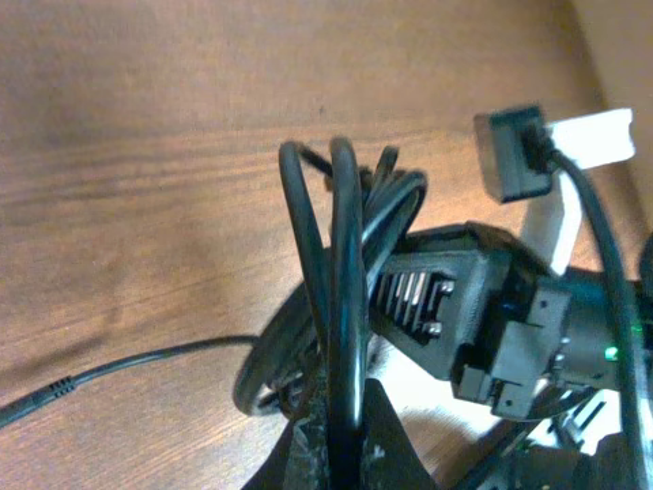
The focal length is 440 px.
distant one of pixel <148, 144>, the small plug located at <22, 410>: pixel <148, 144>
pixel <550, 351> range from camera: 18cm
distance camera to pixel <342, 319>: 8cm
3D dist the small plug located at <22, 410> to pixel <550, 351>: 27cm
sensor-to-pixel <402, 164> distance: 44cm
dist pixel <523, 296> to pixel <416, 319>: 5cm
